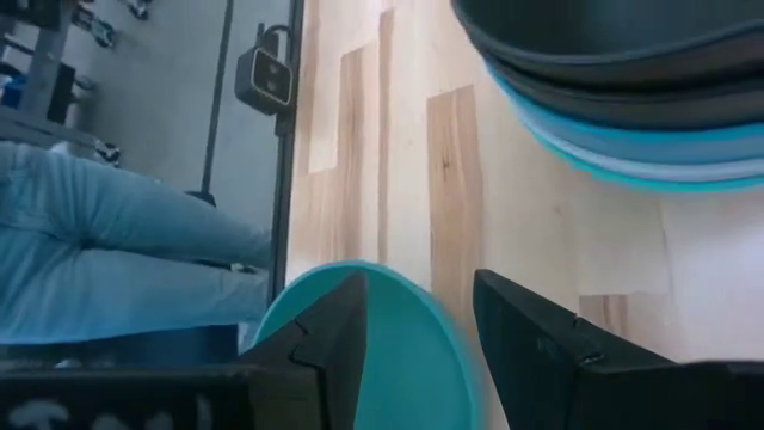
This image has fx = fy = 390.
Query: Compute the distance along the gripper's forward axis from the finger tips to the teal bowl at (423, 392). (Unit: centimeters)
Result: 9.2 cm
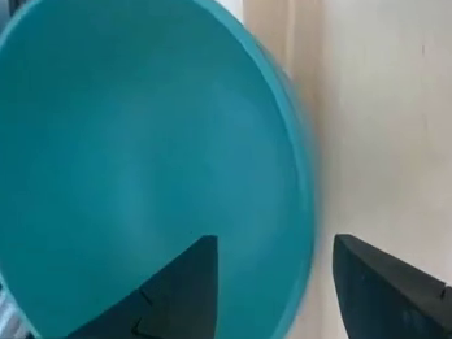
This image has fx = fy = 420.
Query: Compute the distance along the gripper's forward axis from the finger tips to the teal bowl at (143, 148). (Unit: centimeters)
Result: 10.5 cm
